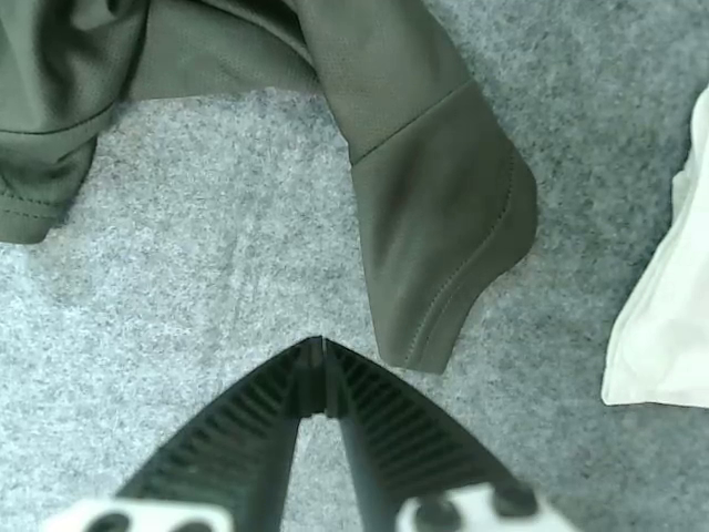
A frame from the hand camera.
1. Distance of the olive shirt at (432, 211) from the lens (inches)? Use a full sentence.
Along the camera's viewing axis, the olive shirt at (432, 211) is 7.0 inches out.
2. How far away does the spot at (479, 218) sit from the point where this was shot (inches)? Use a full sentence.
Along the camera's viewing axis, the spot at (479, 218) is 7.0 inches out.
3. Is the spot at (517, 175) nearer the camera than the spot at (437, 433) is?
No.
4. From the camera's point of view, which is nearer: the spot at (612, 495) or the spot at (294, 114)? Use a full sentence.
Of the spot at (612, 495) and the spot at (294, 114), nearest the camera position is the spot at (294, 114).
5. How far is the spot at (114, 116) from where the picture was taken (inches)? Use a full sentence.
Looking through the camera, the spot at (114, 116) is about 7.5 inches away.
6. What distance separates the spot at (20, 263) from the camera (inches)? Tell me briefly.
The depth of the spot at (20, 263) is 8.1 inches.
